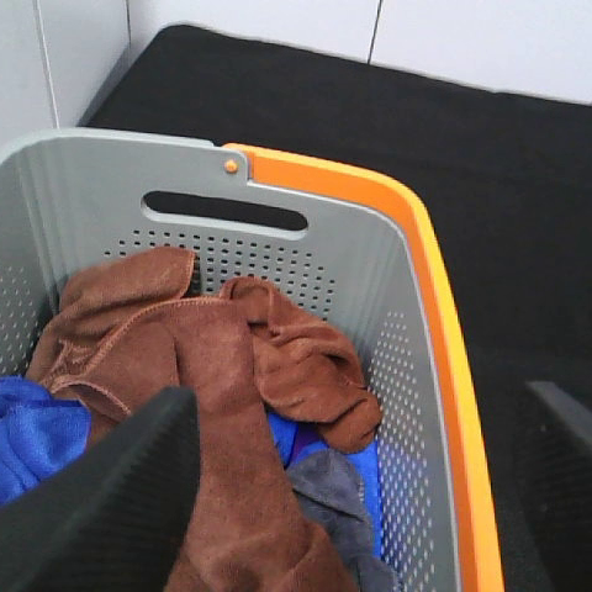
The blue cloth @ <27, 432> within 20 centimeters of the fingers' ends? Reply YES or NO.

NO

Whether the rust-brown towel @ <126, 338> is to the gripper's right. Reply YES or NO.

NO

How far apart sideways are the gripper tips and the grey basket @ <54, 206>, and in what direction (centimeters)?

19.5 left

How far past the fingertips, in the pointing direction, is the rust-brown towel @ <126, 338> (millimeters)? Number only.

248

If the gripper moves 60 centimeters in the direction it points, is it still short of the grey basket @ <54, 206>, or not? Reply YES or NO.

NO

